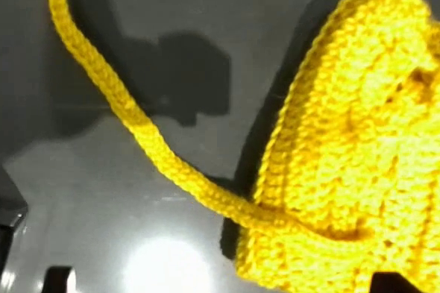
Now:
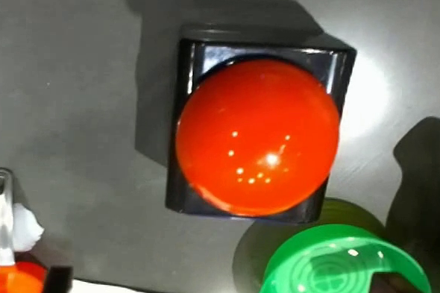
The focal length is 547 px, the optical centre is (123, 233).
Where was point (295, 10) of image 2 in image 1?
[0, 176]
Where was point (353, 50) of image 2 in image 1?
[11, 229]
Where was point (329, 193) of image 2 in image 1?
out of view
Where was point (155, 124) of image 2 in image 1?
out of view
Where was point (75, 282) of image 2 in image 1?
out of view
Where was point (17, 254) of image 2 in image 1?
out of view
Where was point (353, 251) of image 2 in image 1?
out of view
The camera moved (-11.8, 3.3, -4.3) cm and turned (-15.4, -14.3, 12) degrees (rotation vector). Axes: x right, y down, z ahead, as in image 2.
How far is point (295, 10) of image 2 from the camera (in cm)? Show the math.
Same point in image 1: (0, 176)
Lens distortion: small
With the camera's turn undone = (0, 176) rotated by (15.4, 14.3, -12) degrees = (110, 38)
Shift in x = 110 − 295 = -185 px
Pixels from centre = 110 − 123 = -13 px
Depth = (focal length × move right − pixels from centre × move ahead) ÷ shift = (547 × (-11.8) − (-13) × (-4.3)) ÷ (-185) = (-6454.6 − 55.9) ÷ (-185) = -6510.5 ÷ (-185) = 35.2 cm
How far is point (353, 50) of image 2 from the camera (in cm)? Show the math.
Same point in image 1: (11, 229)
Lens distortion: small
With the camera's turn undone = (11, 229) rotated by (15.4, 14.3, -12) degrees = (133, 90)
Shift in x = 133 − 353 = -220 px
Pixels from centre = 133 − 123 = 10 px
Depth = (focal length × move right − pixels from centre × move ahead) ÷ shift = (547 × (-11.8) − 10 × (-4.3)) ÷ (-220) = (-6454.6 − (-43)) ÷ (-220) = -6411.6 ÷ (-220) = 29.1 cm
